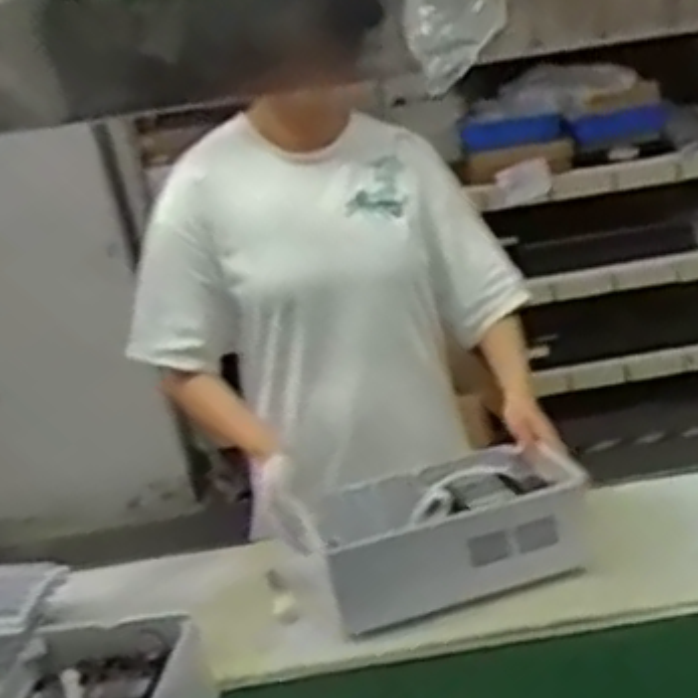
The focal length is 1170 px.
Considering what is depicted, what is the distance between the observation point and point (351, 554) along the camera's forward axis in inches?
57.36

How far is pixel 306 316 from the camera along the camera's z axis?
1.75m

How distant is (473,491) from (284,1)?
1.27 metres

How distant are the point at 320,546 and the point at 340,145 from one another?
25.16 inches

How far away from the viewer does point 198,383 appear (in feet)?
5.95

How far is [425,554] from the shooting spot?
4.798 feet

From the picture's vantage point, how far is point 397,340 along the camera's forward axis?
5.653ft

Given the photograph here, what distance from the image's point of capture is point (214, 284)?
175.7 cm

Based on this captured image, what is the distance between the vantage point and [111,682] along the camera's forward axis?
133.0 cm

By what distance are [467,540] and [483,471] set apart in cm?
17.6

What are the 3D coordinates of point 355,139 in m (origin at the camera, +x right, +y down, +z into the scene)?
(0.015, -0.303, 1.834)

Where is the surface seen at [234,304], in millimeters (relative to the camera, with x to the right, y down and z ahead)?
(-161, -57, 1763)

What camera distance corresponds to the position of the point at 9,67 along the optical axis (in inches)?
15.00

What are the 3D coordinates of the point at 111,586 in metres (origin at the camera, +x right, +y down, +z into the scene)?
(-0.358, 0.363, 1.794)

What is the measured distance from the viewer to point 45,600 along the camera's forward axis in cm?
171.9

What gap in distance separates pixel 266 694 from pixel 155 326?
0.60 metres
